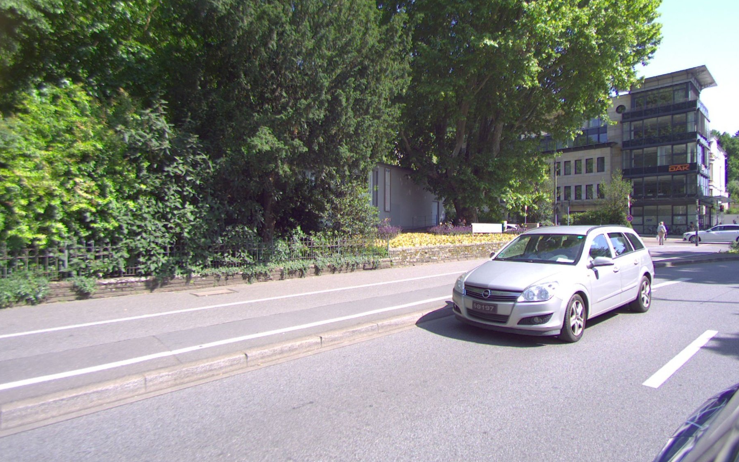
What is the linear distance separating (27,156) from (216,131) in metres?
3.62

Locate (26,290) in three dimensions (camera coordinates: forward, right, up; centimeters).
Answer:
(676, -565, -94)

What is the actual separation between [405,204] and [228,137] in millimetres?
24059

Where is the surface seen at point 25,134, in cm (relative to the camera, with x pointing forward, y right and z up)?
(766, -649, 175)

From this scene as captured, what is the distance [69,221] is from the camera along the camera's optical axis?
735cm

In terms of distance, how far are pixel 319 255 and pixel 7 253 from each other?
20.5 ft

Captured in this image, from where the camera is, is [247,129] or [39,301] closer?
[39,301]

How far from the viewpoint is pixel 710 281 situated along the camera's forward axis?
1027 cm

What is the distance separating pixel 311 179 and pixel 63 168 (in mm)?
7104

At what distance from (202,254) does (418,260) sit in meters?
7.05

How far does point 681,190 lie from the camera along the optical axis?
171ft

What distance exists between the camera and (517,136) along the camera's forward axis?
29106 mm

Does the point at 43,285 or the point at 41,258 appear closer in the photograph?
the point at 43,285

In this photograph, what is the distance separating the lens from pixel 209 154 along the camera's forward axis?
9396 mm

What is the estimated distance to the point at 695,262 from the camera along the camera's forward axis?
584 inches

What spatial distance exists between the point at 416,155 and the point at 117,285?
23.8 meters

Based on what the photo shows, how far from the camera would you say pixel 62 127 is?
8559mm

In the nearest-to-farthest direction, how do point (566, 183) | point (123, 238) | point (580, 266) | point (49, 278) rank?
point (580, 266) < point (49, 278) < point (123, 238) < point (566, 183)

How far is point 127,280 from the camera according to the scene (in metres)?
7.81

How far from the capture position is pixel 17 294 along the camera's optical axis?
668 centimetres

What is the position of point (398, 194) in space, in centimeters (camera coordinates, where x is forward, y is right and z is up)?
(3161, 225, 278)

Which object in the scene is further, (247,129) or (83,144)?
(247,129)

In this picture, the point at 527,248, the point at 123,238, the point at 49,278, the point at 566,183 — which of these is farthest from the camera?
the point at 566,183
